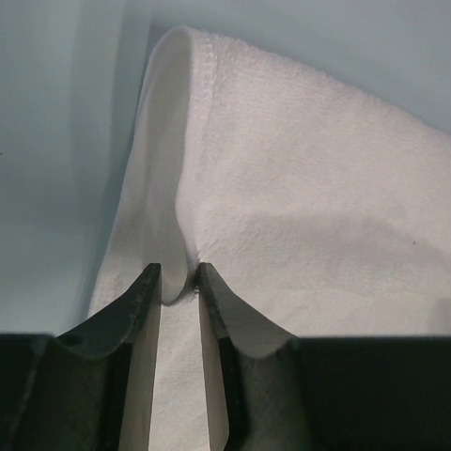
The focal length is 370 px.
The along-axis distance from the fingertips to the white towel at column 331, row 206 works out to 52 millimetres.
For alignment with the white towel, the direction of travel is right.
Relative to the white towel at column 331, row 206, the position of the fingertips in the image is lower.
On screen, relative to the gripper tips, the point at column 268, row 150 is higher.
